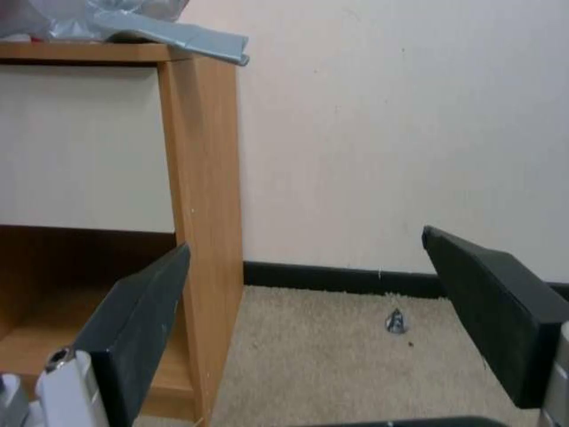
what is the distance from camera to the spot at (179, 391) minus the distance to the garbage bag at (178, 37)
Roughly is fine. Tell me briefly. 16 centimetres behind.
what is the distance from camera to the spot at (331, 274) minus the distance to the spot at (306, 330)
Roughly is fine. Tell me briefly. 13 centimetres behind.
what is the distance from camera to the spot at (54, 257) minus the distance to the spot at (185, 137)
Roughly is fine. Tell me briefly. 27 centimetres behind.
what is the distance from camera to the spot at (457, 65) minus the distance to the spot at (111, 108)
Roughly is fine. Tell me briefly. 28 centimetres behind.
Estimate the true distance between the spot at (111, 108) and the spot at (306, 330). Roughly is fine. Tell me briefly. roughly 53 centimetres
